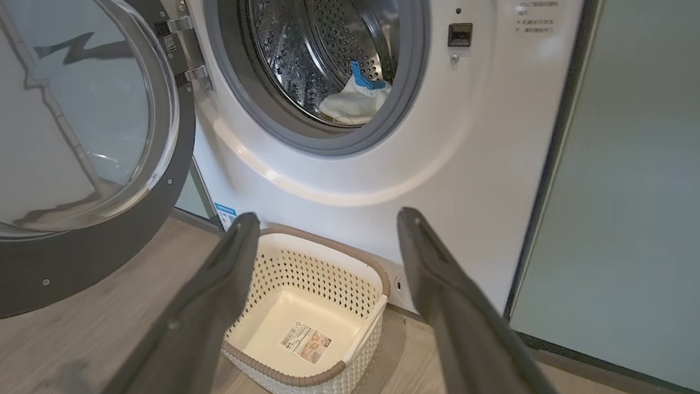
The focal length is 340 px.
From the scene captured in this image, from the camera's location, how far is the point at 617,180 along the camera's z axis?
0.323 m

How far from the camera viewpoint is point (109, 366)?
24.11 inches

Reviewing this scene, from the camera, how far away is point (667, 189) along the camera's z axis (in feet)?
1.012

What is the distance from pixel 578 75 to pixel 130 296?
2.945 feet

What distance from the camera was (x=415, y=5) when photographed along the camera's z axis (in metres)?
0.323

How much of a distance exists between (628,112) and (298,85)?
0.569 m

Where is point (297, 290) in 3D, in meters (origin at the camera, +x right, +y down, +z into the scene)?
(-0.107, 0.187, 0.687)

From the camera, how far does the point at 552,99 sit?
12.06 inches

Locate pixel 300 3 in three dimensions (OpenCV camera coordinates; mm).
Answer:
(-107, -413, 689)

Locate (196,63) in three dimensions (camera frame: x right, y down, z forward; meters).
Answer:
(-0.240, -0.208, 0.500)

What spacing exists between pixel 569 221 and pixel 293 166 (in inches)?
15.07

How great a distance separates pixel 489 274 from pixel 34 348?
0.894 meters

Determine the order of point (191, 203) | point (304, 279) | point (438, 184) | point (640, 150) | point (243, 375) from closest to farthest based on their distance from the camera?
point (640, 150), point (438, 184), point (243, 375), point (304, 279), point (191, 203)

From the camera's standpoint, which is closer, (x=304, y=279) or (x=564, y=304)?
(x=564, y=304)

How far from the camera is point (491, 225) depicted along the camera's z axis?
0.419 m

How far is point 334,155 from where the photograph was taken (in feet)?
1.653

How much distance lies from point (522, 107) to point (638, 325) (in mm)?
300

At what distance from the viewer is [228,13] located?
1.501 feet

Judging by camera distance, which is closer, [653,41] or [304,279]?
[653,41]

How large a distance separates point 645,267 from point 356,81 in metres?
0.465

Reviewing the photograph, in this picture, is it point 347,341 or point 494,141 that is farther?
point 347,341

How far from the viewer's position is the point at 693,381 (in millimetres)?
418

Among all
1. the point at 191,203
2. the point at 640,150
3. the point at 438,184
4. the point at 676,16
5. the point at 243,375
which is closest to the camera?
the point at 676,16
